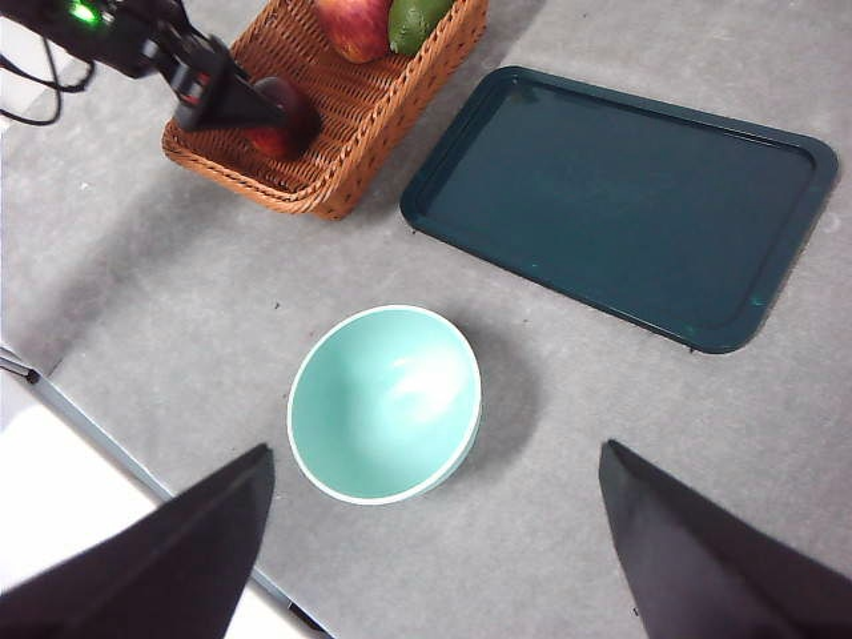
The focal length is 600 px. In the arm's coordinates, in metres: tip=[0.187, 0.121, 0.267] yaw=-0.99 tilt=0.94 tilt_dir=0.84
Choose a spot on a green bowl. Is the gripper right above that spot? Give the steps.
Green bowl: at (384, 404)
Going straight down, the gripper lands at: (586, 590)
Offset right in the image ≈ -0.119 m
Offset up in the image ≈ 0.116 m
Image right, in the arm's axes = (cos(yaw), sin(yaw)) = (cos(-0.99), sin(-0.99)) = (0.549, -0.836)
Image up, in the arm's axes = (-sin(yaw), cos(yaw)) = (0.836, 0.549)
Move = offset right × image right + offset up × image up = -0.119 × (0.549, -0.836) + 0.116 × (0.836, 0.549) = (0.032, 0.163) m
Target = tip + move = (0.187, 0.121) + (0.032, 0.163) = (0.219, 0.284) m
Distance to move = √(0.032² + 0.163²) = 0.166 m
Lined up (within 0.02 m)? 0.166 ≥ 0.02, so no
